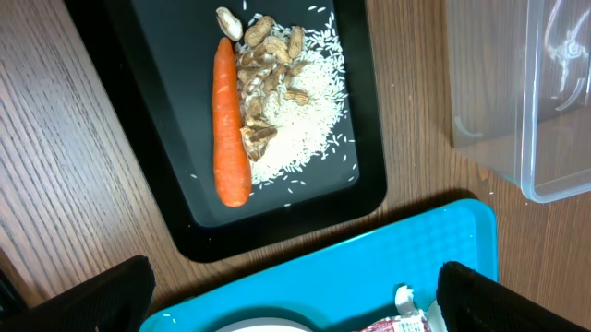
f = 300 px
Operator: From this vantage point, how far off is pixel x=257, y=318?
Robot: 326 millimeters
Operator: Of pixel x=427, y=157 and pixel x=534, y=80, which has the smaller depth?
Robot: pixel x=534, y=80
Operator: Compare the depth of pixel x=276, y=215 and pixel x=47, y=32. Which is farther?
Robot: pixel x=276, y=215
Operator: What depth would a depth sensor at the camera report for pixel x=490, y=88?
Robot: 229 millimeters
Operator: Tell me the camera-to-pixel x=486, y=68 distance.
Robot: 228 millimeters
